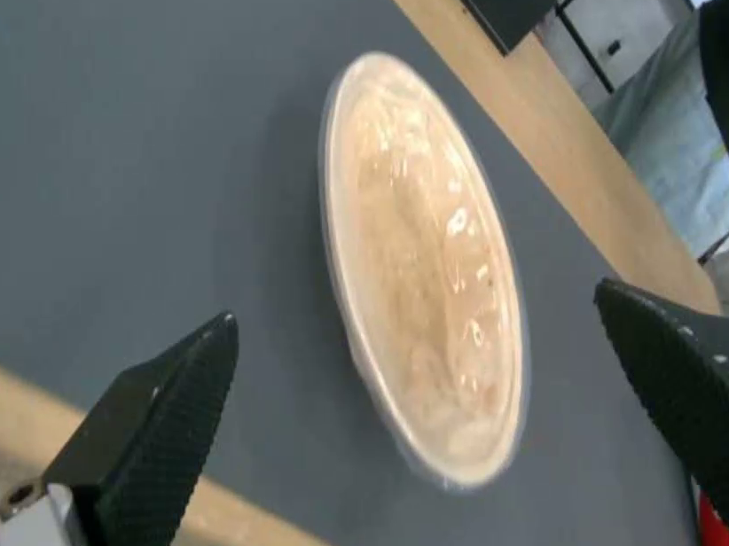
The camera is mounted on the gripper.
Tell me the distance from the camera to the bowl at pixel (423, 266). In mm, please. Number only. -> 314
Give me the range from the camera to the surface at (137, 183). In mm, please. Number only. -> 228
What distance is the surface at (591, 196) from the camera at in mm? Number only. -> 609
